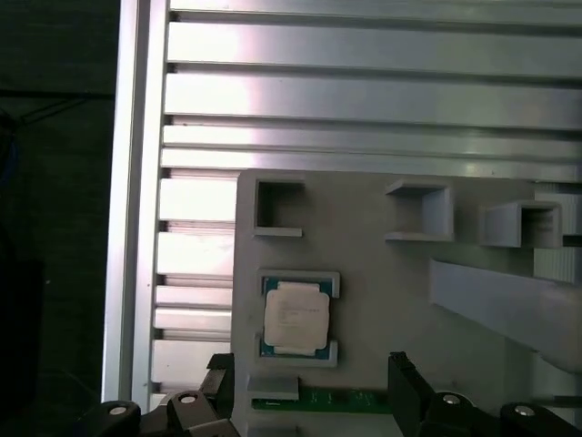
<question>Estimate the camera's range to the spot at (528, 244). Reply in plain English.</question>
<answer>It's 24.4 cm away.</answer>
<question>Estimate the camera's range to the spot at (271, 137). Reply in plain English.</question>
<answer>It's 27.1 cm away.</answer>
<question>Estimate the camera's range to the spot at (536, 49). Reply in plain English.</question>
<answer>It's 27.2 cm away.</answer>
